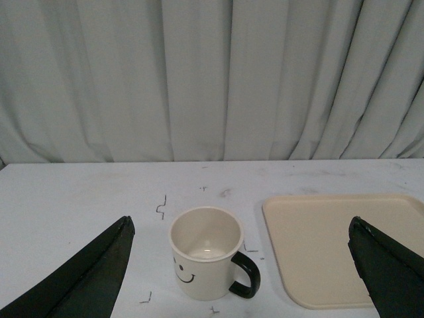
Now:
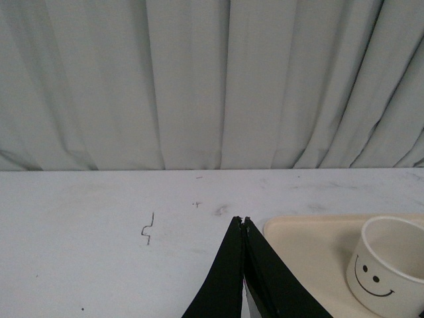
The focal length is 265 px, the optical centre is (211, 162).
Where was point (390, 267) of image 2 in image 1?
hidden
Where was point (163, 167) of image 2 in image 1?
[172, 159]
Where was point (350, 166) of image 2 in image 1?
[339, 157]
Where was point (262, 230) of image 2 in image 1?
[261, 208]
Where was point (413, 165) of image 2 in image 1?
[396, 157]
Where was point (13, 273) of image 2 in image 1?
[49, 241]
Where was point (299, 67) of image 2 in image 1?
[290, 68]
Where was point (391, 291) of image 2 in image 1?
hidden
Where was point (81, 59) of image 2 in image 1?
[106, 61]
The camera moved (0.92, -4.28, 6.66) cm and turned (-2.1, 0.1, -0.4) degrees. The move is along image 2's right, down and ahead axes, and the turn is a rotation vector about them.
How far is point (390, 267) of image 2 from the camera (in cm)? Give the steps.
Same point in image 1: hidden, so can't triangulate
Depth by eye ≈ 26.3 cm
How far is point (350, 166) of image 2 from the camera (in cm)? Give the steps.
Same point in image 1: (339, 157)
Lens distortion: small
Corrected for the turn = (339, 157) rotated by (2.1, -0.1, 0.4) degrees = (339, 148)
Shift in y = 148 - 166 = -18 px
Pixels from centre = 148 - 162 = -14 px
Depth = (focal length × move down - pixels from centre × move ahead) / shift = (265 × (-4.28) - (-14) × 6.66) / (-18) = (-1134.2 - (-93.24)) / (-18) = -1040.96 / (-18) = 57.8 cm
